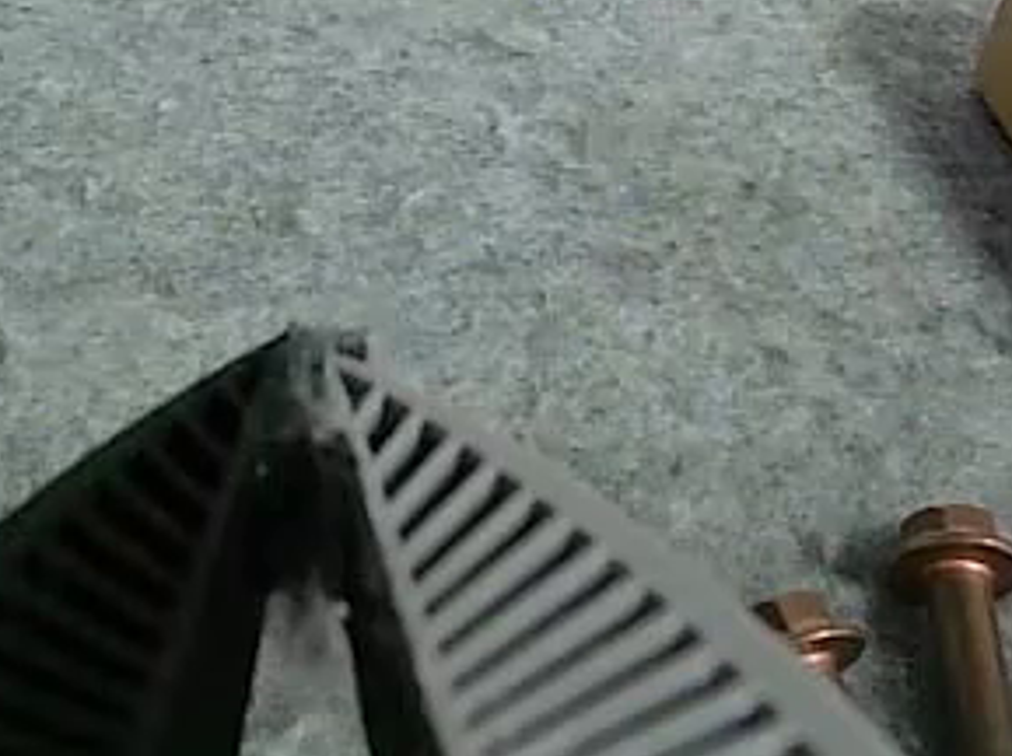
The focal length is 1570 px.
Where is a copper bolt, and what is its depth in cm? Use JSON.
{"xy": [821, 628], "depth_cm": 22.7}
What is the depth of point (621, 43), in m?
0.350
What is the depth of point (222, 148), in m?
0.304
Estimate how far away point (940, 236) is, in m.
0.317
